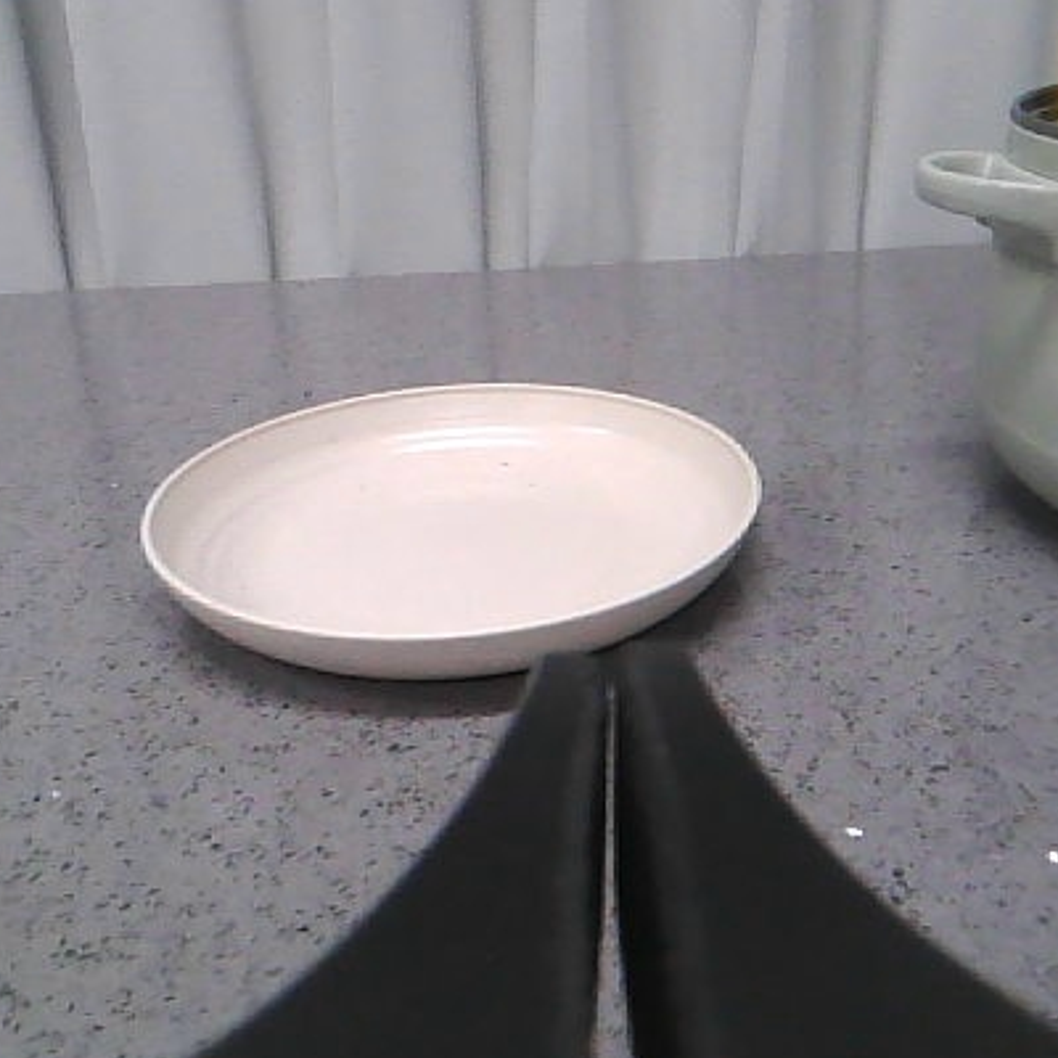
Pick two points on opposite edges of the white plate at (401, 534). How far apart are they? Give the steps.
Real size ≈ 18.6 cm
Edges: (147, 553), (754, 509)
Size in the image = √((754 - 147)² + (553 - 509)²) = 609 px
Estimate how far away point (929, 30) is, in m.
0.81
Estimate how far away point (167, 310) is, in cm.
75.3
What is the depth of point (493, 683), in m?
0.37
